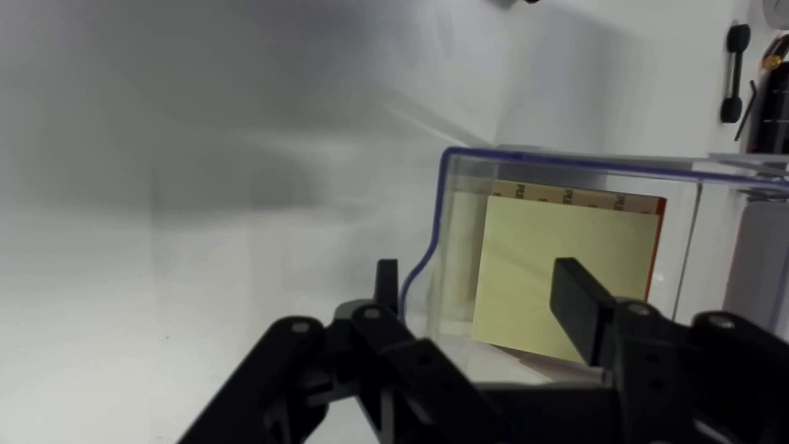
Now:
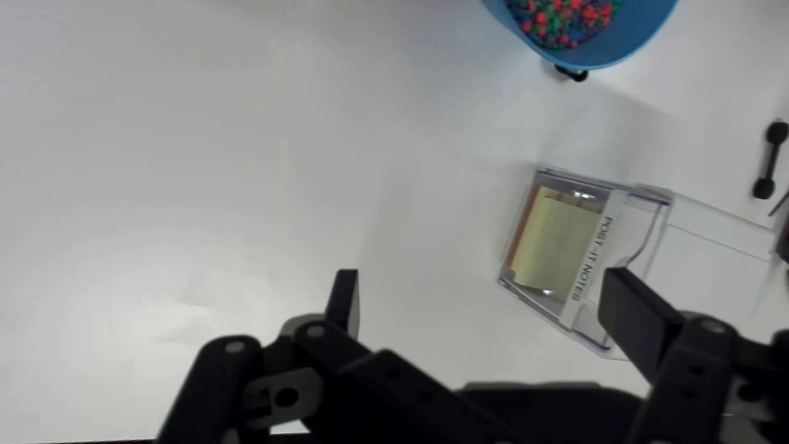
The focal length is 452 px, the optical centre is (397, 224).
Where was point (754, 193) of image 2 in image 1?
[722, 118]
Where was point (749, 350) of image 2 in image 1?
on the gripper
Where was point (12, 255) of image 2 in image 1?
out of view
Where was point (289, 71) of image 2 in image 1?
out of view
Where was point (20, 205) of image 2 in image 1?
out of view
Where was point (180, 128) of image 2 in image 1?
out of view
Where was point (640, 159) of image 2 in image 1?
[614, 104]
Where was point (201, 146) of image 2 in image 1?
out of view
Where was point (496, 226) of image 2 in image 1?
[456, 256]
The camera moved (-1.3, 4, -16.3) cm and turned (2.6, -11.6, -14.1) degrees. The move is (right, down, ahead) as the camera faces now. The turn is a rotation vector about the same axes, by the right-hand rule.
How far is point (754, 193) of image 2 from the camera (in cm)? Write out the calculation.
Same point in image 1: (722, 118)
Lens distortion: small
Corrected for the turn = (722, 118) rotated by (-2.6, 11.6, 14.1) degrees = (902, 231)
Shift in x = 902 - 754 = 148 px
Pixels from centre = 902 - 397 = 505 px
Depth = (focal length * move right - pixels from centre * move ahead) / shift = (452 * (-1.3) - 505 * (-16.3)) / 148 = (-587.6 - (-8231.5)) / 148 = 7643.9 / 148 = 51.6 cm
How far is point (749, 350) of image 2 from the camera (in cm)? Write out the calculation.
Same point in image 1: it moves with the camera, so can't triangulate
Depth by eye ≈ 11.4 cm
